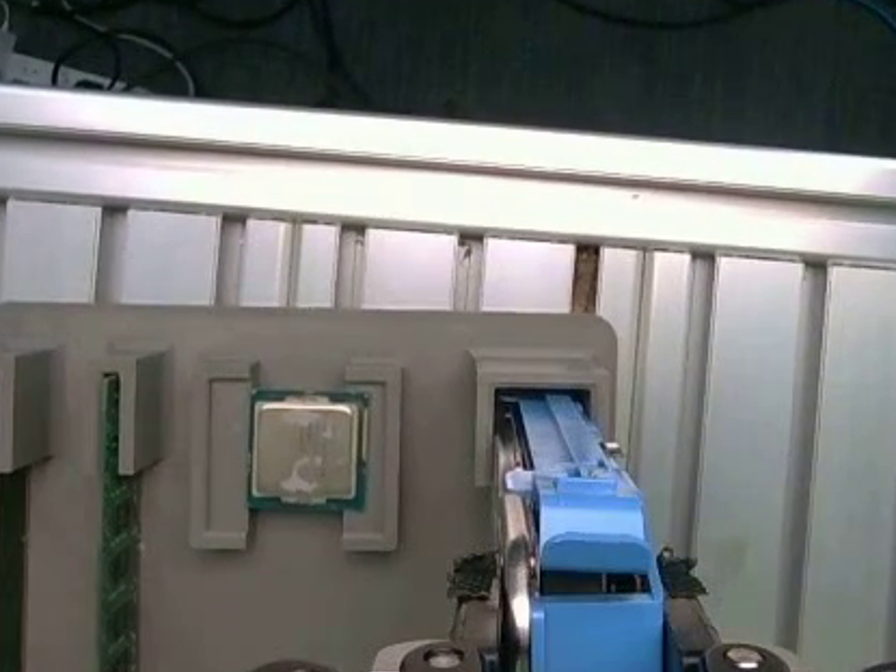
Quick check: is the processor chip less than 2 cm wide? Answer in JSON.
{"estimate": false}
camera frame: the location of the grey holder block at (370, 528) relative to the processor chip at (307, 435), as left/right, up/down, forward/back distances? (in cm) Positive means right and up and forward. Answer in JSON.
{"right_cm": 1.9, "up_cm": -3.0, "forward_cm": 0.3}
